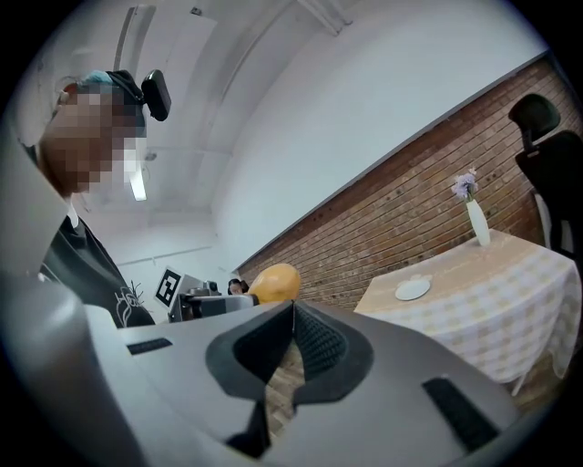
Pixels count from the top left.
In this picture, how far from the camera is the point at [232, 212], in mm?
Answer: Roughly 2263 mm.
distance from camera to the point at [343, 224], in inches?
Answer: Estimated at 44.3 in.
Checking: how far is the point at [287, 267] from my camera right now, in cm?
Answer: Somewhere near 19.0 cm.
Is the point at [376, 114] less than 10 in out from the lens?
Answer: nope
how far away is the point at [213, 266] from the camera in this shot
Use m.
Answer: Roughly 2.721 m from the viewpoint.
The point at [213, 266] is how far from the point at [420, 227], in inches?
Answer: About 132.0 in.
